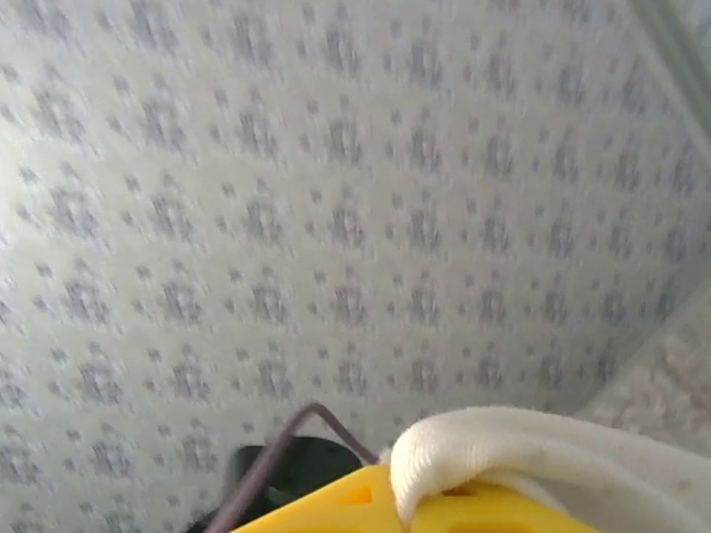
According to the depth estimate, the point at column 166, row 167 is 55.3 cm from the camera.
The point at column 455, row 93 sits 59.7 cm from the camera.
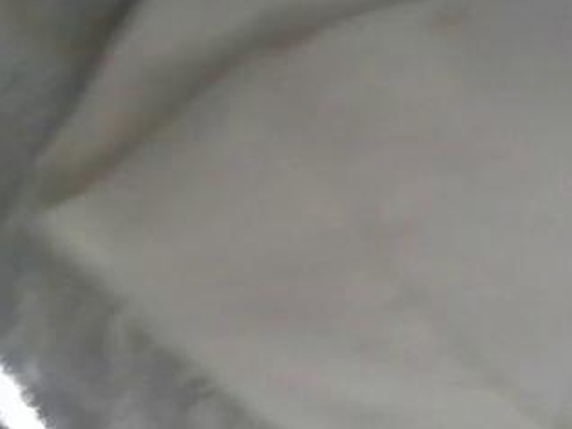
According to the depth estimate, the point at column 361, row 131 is 16.0 cm from the camera.
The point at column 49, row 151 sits 14.8 cm from the camera.
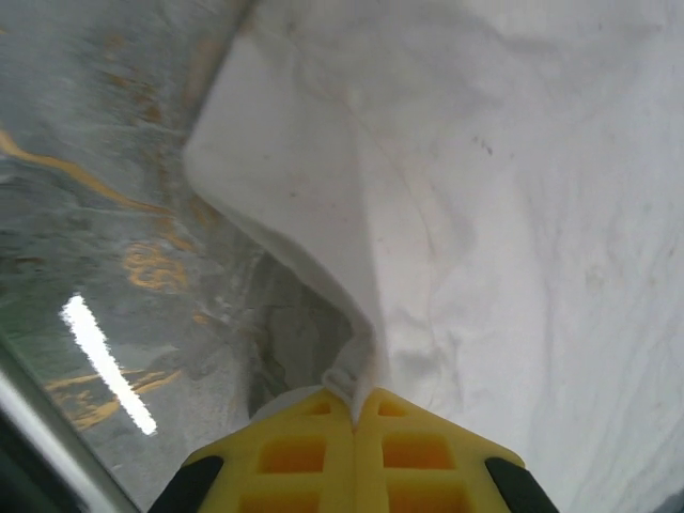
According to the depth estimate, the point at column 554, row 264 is 24.1 cm from the camera.
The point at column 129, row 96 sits 12.9 cm from the camera.
